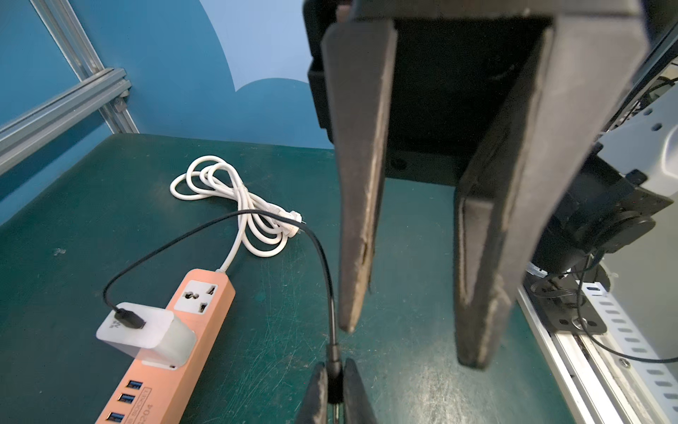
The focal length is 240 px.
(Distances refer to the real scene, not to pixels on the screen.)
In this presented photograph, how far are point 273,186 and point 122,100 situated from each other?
35.2cm

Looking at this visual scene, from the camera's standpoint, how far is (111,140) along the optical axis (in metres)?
0.451

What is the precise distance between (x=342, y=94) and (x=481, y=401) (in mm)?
297

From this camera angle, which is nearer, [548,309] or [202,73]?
[548,309]

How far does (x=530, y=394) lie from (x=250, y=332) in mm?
300

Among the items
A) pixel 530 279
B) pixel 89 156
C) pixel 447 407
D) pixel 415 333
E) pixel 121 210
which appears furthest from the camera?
pixel 89 156

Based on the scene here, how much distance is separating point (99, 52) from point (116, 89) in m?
0.060

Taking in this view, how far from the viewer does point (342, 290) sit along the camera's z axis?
7.5cm

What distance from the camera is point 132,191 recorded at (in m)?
0.374

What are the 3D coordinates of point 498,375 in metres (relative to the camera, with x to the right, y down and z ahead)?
(0.174, 0.146, 0.252)

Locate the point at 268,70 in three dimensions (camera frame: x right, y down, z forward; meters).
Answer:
(-0.119, -0.264, 0.423)

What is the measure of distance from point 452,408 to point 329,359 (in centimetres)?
22.1

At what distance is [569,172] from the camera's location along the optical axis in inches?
2.05

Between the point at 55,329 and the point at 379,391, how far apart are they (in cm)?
33.6

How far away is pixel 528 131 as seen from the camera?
0.172 ft

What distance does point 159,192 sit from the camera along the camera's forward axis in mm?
378

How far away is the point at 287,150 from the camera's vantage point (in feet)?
1.557

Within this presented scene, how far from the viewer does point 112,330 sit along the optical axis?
0.184m

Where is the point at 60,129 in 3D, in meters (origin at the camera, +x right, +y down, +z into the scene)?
(-0.408, -0.140, 0.353)

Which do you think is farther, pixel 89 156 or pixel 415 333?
pixel 89 156

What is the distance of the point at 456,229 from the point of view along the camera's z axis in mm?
76

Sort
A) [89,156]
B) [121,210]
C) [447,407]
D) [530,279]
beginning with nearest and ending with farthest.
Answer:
[447,407] < [530,279] < [121,210] < [89,156]

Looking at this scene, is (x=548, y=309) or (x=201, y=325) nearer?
(x=201, y=325)
